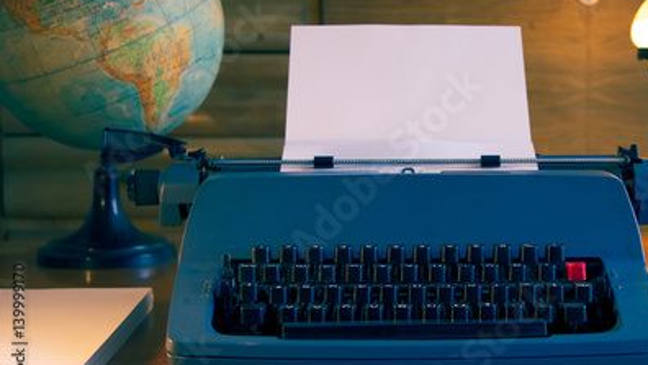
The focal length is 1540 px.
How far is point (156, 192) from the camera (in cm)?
118.6
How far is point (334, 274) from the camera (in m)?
1.063
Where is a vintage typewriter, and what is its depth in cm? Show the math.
Pixel: (411, 265)
Edge pixels: (180, 265), (647, 270)
Size in pixels = √((647 − 180)² + (270 − 265)²) = 467 px
Physical size ≈ 32.5 cm
Distance from the camera = focal length × physical size / size in pixels = 1540 × 32.5 / 467 = 107.2 cm
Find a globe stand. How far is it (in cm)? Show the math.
Pixel: (107, 234)
Edge pixels: (40, 249), (167, 241)
Size in pixels = √((167 − 40)² + (249 − 241)²) = 127 px
Physical size ≈ 12.1 cm
Distance from the camera = focal length × physical size / size in pixels = 1540 × 12.1 / 127 = 146.7 cm
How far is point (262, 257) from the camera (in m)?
1.076
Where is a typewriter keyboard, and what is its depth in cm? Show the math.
Pixel: (409, 293)
Edge pixels: (216, 293), (609, 290)
Size in pixels = √((609 − 216)² + (293 − 290)²) = 393 px
Physical size ≈ 26.8 cm
Distance from the camera = focal length × physical size / size in pixels = 1540 × 26.8 / 393 = 105.0 cm
